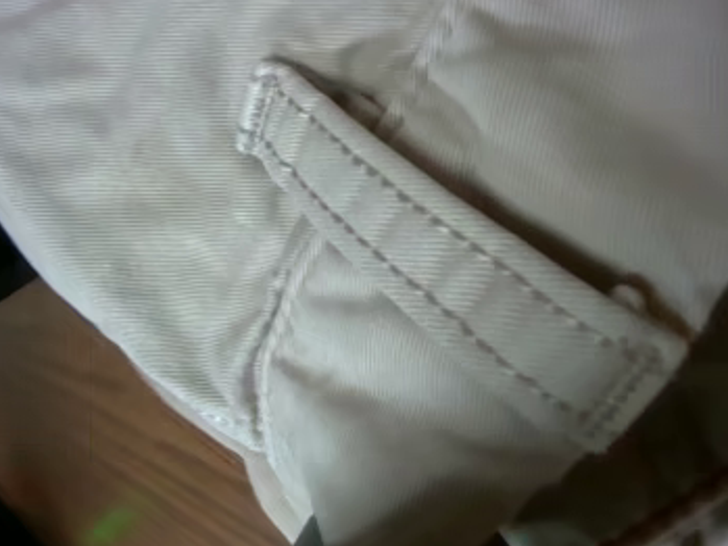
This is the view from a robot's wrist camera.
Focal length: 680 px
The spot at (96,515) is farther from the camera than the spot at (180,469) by 7.6cm.
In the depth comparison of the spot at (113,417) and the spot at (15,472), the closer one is the spot at (113,417).
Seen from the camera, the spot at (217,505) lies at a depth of 24.3cm.
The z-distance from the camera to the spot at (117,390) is 25.7cm.
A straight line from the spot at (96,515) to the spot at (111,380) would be 11.1cm long.
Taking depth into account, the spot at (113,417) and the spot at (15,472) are 16.5cm apart.
